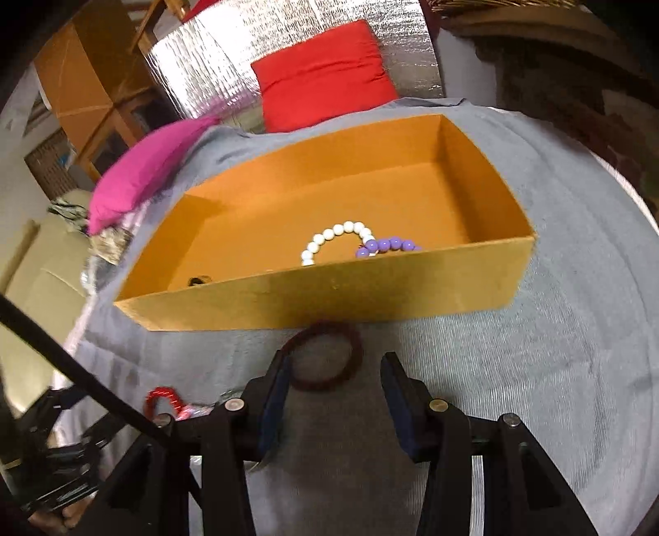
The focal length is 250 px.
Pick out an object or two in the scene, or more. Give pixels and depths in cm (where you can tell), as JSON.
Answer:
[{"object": "white bead bracelet", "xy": [335, 239]}, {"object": "purple bead bracelet", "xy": [387, 246]}, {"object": "dark red ring bracelet", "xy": [325, 356]}, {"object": "orange box", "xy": [370, 288], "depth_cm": 13.1}]

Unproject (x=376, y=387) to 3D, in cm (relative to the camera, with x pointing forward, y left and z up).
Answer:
(13.8, -2.5, -5.6)

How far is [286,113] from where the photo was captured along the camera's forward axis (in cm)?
58.7

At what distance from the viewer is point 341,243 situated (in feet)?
0.684

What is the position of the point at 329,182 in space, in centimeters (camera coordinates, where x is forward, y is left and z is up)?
(28.8, 0.6, 13.1)

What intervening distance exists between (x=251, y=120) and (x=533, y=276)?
3.426 feet

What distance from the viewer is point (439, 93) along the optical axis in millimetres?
636

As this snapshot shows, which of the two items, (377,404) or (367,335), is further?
(367,335)

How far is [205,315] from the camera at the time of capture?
0.183 meters

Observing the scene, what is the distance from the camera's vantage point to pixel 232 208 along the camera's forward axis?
33.7 centimetres

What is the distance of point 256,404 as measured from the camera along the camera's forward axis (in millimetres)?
77

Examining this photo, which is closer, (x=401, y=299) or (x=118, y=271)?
(x=401, y=299)

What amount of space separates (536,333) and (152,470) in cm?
19.5

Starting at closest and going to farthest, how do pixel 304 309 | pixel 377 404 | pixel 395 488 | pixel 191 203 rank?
pixel 395 488
pixel 377 404
pixel 304 309
pixel 191 203

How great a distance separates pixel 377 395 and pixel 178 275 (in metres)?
0.291

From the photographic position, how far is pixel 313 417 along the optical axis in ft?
0.453

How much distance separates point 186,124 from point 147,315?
1.971 feet

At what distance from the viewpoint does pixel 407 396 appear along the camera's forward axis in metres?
0.082
